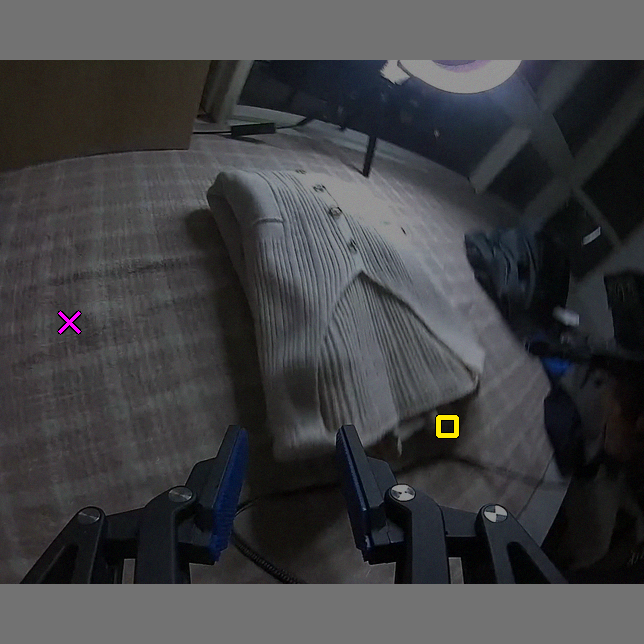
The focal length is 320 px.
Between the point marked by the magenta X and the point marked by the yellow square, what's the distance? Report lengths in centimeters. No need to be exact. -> 32cm
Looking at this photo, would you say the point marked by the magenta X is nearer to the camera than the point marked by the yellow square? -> yes
